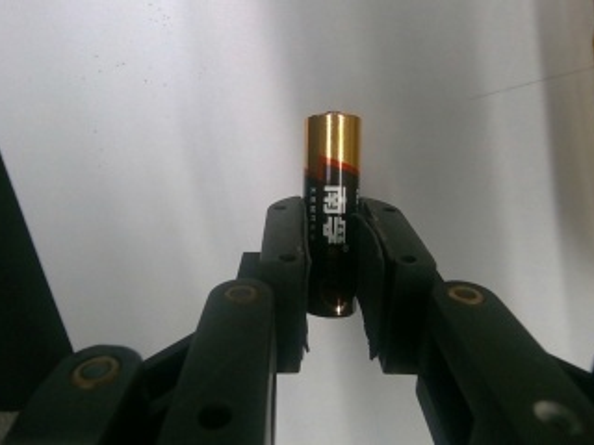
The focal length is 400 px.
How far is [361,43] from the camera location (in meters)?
0.180

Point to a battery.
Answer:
(331, 210)

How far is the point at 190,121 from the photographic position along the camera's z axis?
179mm

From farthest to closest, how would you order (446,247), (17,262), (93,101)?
(17,262)
(446,247)
(93,101)

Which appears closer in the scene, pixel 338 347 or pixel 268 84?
pixel 268 84

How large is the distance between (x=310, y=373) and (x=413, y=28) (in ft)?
0.561

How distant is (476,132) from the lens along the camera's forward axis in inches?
7.47

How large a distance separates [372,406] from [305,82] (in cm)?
16.4

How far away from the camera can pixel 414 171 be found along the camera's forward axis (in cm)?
19.0

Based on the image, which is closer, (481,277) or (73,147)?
(73,147)

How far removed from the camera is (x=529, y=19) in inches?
7.23

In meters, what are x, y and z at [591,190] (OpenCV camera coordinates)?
(0.146, -0.016, 0.198)

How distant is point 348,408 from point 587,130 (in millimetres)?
181

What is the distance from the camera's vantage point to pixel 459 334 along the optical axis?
5.5 centimetres

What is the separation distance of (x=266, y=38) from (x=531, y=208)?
15.0 centimetres

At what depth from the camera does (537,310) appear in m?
0.206

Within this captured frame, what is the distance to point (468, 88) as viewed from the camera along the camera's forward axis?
7.33 inches

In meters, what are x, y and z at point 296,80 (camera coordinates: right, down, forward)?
(0.000, -0.063, 0.180)
